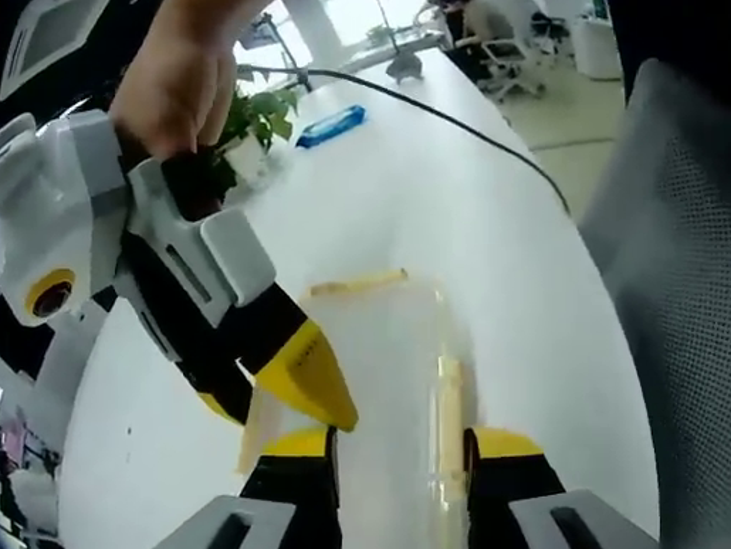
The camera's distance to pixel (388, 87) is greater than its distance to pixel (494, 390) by 26.2 inches.
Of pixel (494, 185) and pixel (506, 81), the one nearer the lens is pixel (494, 185).
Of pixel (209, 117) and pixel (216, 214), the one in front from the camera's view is pixel (216, 214).
